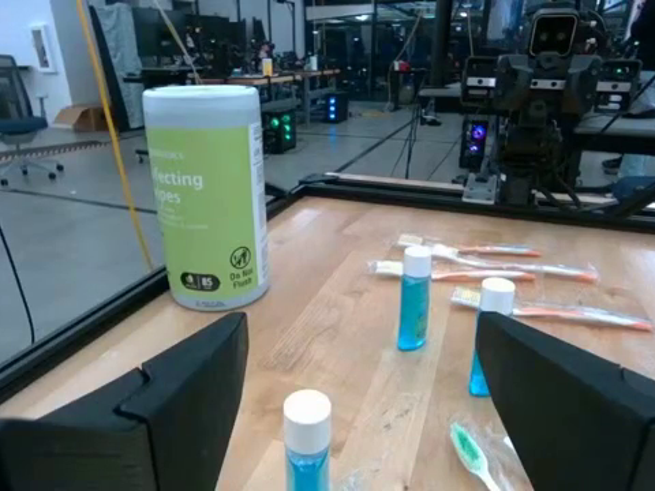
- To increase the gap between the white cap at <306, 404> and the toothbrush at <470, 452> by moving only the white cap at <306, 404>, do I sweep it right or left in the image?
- left
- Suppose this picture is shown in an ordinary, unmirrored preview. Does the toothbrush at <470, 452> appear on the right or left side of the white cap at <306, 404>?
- right
